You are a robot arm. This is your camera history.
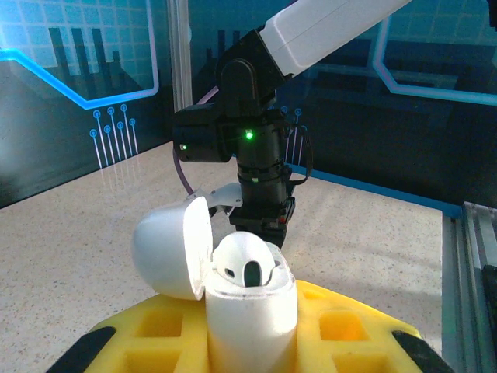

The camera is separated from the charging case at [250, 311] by 5.7 cm.
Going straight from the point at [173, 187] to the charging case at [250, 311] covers 60.3 cm.
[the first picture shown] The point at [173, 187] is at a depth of 63.9 cm.
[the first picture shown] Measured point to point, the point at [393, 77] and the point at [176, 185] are 49.5 cm apart.
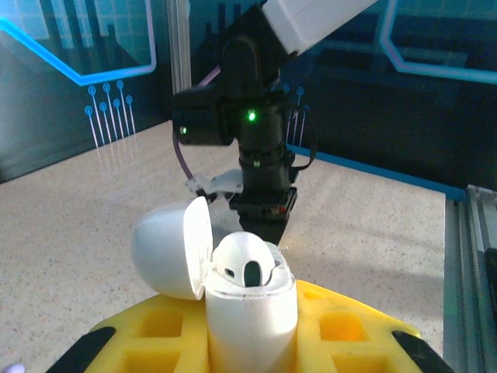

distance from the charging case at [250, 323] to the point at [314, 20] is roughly 26.8 cm
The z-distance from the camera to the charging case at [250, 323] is 5.7 cm.
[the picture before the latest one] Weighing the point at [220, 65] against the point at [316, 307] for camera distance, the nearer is the point at [316, 307].
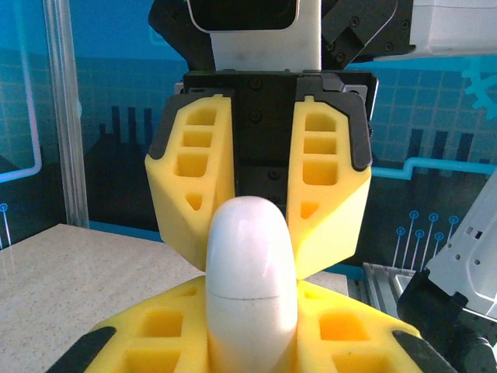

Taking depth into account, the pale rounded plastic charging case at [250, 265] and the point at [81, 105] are 81.3 cm apart.
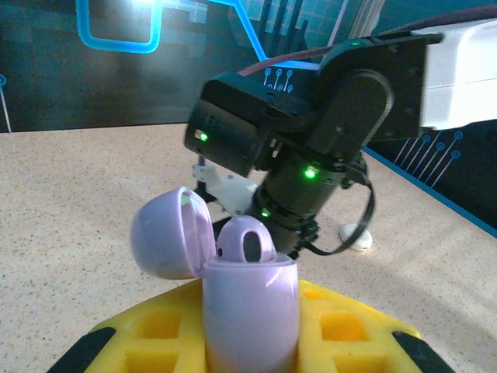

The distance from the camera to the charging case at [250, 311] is 5.4 cm.
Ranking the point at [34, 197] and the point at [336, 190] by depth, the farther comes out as the point at [336, 190].
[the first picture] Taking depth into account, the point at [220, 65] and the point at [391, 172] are 51.5 cm apart.
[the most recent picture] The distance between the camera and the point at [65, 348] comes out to 25.9 cm.
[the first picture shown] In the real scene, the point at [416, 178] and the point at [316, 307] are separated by 67.4 cm, point to point.
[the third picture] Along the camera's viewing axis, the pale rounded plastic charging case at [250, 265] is 6.0 cm out.
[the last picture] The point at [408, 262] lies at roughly 47.1 cm from the camera.
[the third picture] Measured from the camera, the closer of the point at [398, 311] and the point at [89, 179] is the point at [398, 311].
